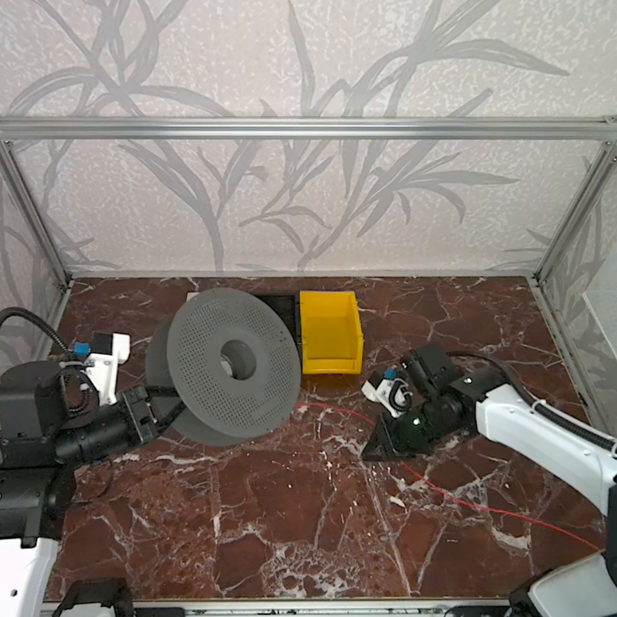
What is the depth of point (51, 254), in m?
1.187
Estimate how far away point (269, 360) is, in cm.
68.5
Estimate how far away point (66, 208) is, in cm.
112.6
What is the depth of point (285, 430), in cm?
97.5
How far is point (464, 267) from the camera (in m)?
1.280
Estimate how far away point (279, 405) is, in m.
0.668
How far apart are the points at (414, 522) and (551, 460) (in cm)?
38.6
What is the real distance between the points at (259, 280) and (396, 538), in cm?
65.3
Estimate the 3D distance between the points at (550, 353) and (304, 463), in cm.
59.7
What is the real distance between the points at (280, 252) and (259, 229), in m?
0.083
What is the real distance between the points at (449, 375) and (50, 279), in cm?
97.8
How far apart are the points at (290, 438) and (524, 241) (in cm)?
74.5
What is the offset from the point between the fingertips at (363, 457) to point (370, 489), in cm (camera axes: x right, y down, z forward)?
2.3, 7.6, 6.6
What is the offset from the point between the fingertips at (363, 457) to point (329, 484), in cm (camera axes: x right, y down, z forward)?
-4.9, 6.7, 7.0
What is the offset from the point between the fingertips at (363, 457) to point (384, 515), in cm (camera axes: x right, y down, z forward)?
4.3, 11.1, 3.7
